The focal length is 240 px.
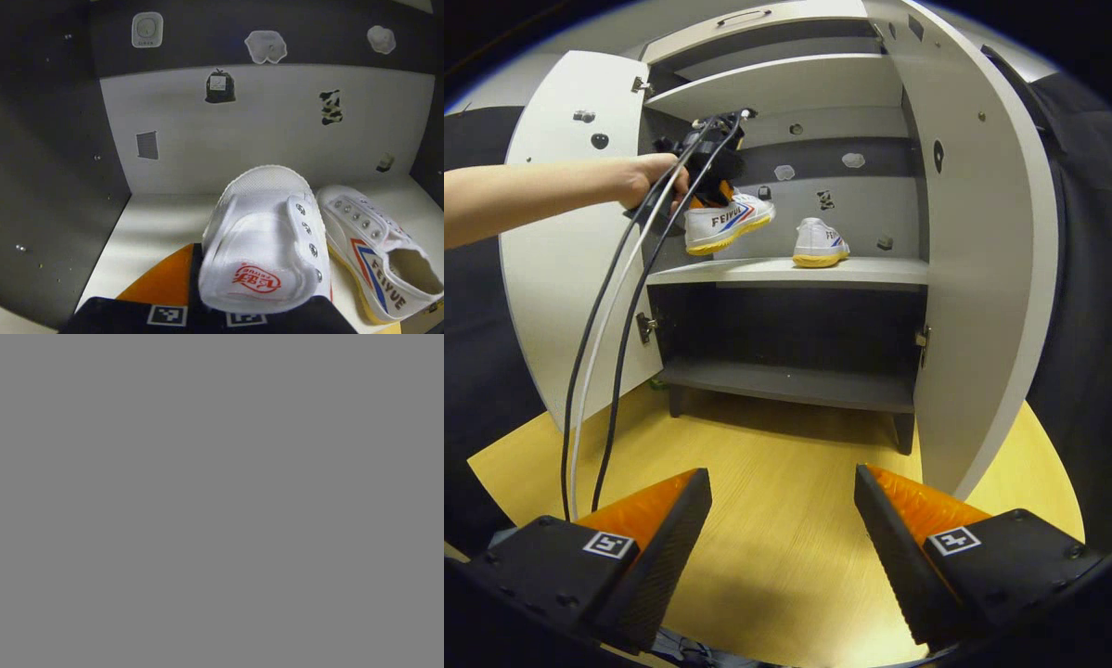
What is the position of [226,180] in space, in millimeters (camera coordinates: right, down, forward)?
(7, 22, 314)

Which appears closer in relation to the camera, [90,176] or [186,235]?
[90,176]

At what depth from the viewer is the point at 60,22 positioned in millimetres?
141

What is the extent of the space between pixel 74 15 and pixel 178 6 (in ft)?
0.394

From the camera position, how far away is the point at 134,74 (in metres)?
0.236

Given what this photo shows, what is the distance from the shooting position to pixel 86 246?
8.24 inches

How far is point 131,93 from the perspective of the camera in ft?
0.822

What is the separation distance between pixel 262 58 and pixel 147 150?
195 mm

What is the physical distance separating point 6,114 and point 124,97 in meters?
0.162

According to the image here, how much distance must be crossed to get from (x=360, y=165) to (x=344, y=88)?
12.5 centimetres

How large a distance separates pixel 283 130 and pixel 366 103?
115mm

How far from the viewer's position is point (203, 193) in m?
0.335

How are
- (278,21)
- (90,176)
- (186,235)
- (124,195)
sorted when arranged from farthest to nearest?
1. (124,195)
2. (186,235)
3. (90,176)
4. (278,21)

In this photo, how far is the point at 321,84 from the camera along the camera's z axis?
0.225 m

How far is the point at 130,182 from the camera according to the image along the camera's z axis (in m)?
0.335

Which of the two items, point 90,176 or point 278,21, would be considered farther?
point 90,176

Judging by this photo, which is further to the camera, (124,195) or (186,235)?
(124,195)

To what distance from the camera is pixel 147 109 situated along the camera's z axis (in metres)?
0.263

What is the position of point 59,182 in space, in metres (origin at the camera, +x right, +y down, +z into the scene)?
(-0.150, 0.022, 0.177)

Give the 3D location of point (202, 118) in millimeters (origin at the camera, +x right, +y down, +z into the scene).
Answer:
(-22, -65, 264)

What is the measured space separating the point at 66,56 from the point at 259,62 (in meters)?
0.206

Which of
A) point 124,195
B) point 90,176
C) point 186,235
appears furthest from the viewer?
point 124,195

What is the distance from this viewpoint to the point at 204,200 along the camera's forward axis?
12.90 inches
